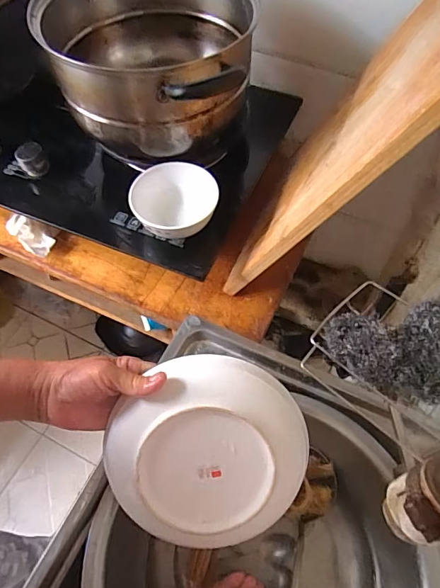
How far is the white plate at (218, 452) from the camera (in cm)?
40.7
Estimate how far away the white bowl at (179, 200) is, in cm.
57.7
